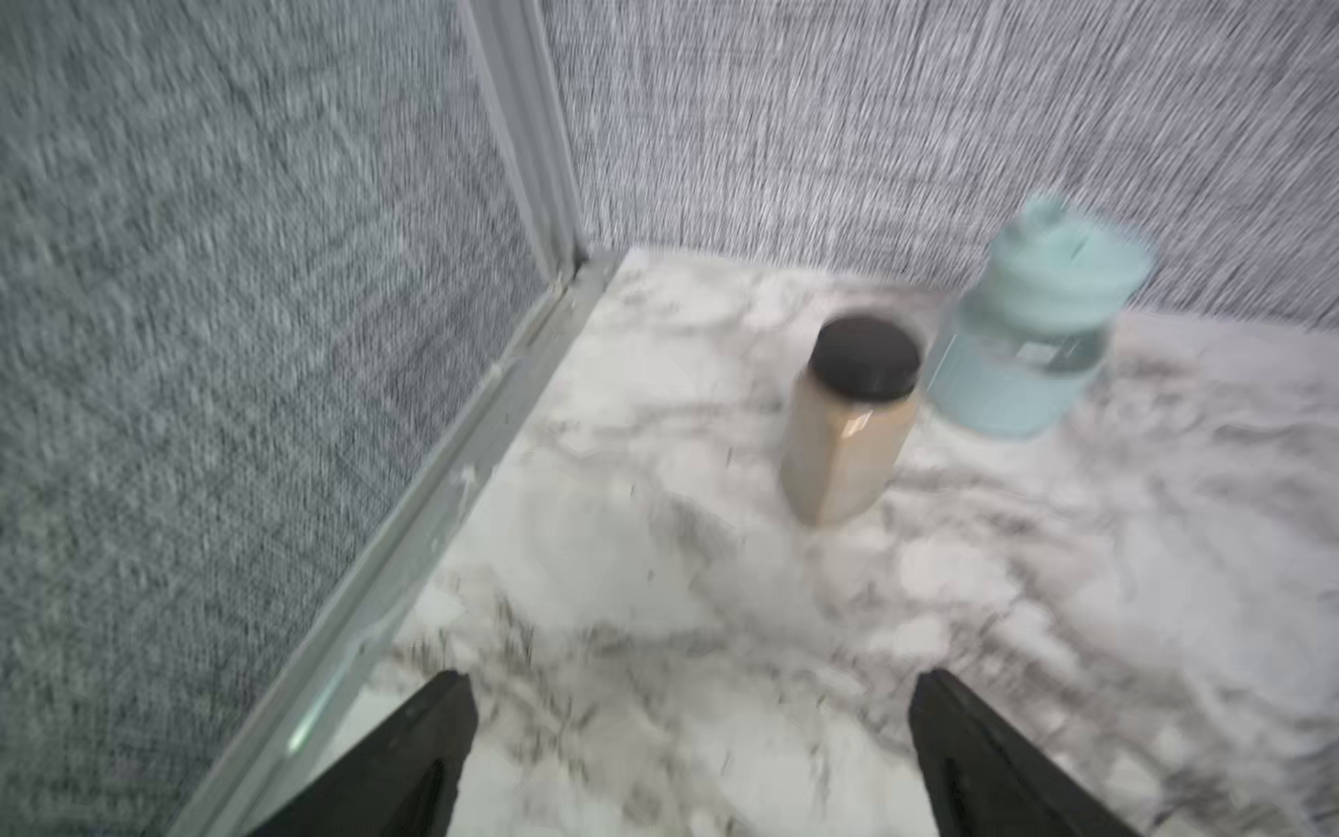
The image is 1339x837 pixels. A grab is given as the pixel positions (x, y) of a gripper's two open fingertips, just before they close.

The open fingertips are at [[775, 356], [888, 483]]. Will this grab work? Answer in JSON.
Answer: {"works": true}

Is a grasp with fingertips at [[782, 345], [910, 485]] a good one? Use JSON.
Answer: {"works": true}

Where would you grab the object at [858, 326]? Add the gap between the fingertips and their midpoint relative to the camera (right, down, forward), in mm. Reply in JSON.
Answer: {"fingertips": [[771, 393], [934, 409]], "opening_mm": 69, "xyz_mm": [73, -10, 204]}

